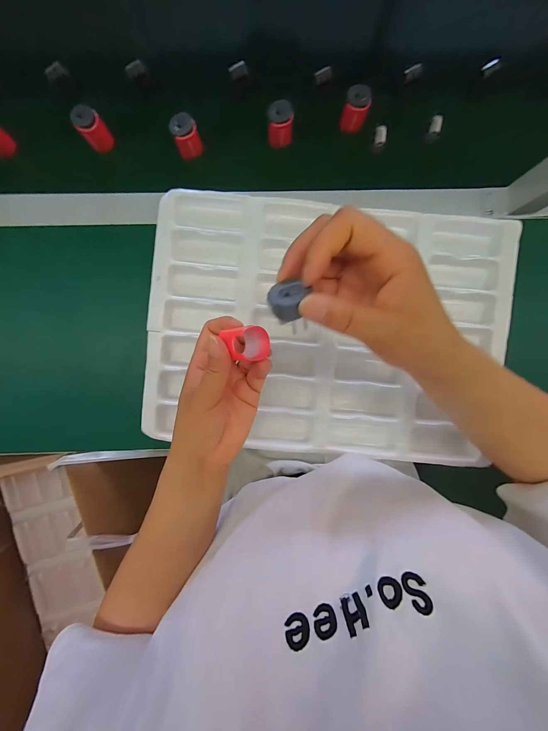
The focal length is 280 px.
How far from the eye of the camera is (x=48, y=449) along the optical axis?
24.57 inches

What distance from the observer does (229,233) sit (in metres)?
0.357

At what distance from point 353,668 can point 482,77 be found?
0.630 m

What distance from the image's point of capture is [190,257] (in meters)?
0.358

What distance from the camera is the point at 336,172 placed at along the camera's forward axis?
480 mm

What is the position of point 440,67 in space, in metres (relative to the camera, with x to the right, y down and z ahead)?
(0.214, -0.383, 0.360)

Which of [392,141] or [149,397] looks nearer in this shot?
[149,397]

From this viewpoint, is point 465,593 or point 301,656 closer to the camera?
point 301,656

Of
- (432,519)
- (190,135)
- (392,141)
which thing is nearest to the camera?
(432,519)

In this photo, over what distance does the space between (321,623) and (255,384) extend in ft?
0.586

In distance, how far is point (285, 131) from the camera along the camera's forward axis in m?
0.362

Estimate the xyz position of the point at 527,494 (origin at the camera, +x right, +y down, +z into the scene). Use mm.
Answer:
(239, 121, 264)

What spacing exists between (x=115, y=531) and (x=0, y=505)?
376 mm

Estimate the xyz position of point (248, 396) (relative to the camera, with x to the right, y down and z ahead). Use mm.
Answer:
(-25, 30, 279)

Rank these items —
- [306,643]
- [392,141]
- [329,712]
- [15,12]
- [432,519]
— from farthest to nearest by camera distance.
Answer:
[15,12] > [392,141] > [432,519] > [306,643] > [329,712]

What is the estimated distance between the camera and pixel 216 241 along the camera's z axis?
35.7 cm

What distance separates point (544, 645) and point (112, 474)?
428 mm

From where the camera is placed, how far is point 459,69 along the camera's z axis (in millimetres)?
367

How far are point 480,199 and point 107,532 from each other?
0.660m

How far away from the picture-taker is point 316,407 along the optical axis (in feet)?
1.197

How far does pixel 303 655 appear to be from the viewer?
0.150 m

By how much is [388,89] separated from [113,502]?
667 millimetres

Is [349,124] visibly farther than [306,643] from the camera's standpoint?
Yes
